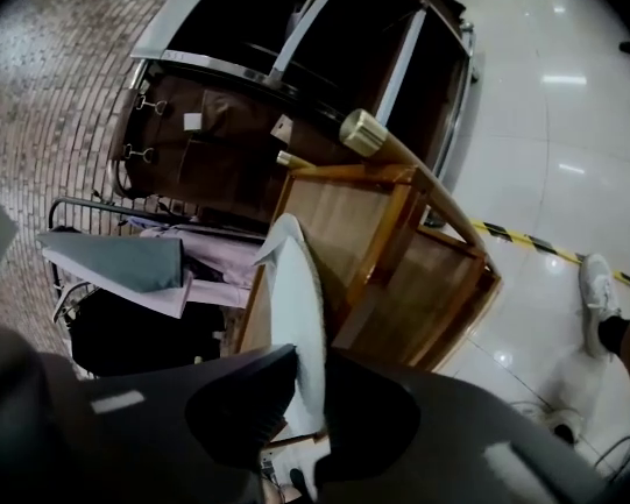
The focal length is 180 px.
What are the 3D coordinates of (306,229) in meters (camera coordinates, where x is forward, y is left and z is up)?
(0.226, 0.010, 0.029)

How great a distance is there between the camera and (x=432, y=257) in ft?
0.89

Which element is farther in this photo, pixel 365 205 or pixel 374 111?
pixel 374 111

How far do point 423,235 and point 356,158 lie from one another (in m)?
0.28

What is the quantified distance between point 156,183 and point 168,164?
5.9 centimetres

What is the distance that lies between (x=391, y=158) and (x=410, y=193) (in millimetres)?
30

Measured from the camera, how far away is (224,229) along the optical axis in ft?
1.68

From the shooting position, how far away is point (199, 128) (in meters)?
0.25

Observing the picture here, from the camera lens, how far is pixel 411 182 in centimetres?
8.7

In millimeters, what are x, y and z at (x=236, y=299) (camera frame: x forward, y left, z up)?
(552, 263, -161)

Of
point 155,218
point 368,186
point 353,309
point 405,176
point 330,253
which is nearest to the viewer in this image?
point 405,176

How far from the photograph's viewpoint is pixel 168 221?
46.4 cm

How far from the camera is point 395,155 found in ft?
0.33

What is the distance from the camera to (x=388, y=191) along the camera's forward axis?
0.384ft

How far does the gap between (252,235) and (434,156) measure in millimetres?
734

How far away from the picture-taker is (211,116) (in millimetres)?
251

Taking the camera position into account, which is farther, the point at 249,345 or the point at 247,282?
the point at 247,282
